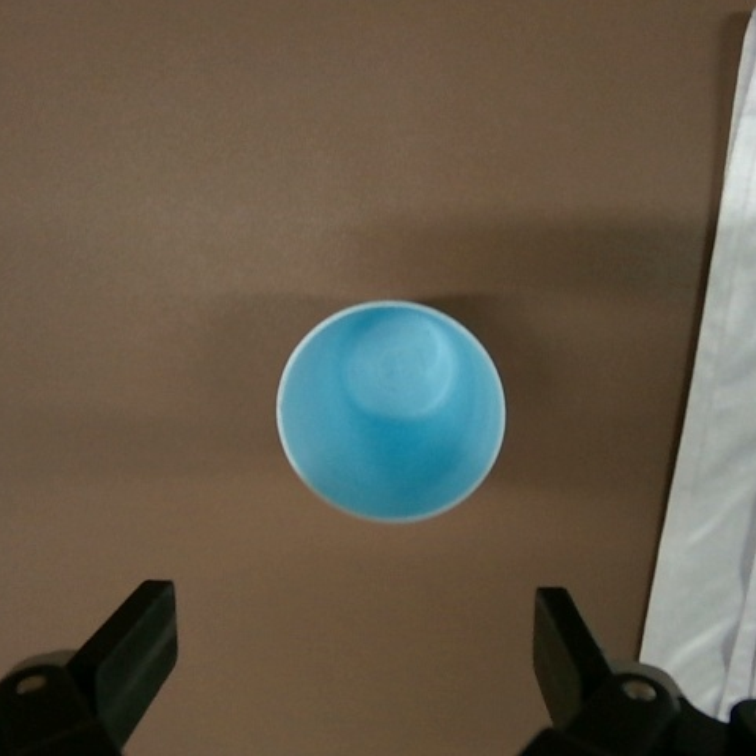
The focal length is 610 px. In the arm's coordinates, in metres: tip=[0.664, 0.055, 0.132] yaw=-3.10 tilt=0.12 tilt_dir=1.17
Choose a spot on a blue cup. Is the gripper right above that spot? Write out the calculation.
Blue cup: pixel (392, 401)
Going straight down, the gripper lands at: (387, 458)
Gap right in the image ≈ 0.003 m
Gap up in the image ≈ 0.028 m
Image right, in the arm's axes = (cos(yaw), sin(yaw)) = (cos(-3.10), sin(-3.10)) = (-0.999, -0.042)
Image up, in the arm's axes = (-sin(yaw), cos(yaw)) = (0.042, -0.999)
Move = gap right × image right + gap up × image up = 0.003 × (-0.999, -0.042) + 0.028 × (0.042, -0.999) = (-0.002, -0.028) m
Target = tip + move = (0.664, 0.055) + (-0.002, -0.028) = (0.662, 0.027) m
Distance to move = √((-0.002)² + (-0.028)²) = 0.028 m
Lined up (within 0.02 m)? 0.028 ≥ 0.02, so no
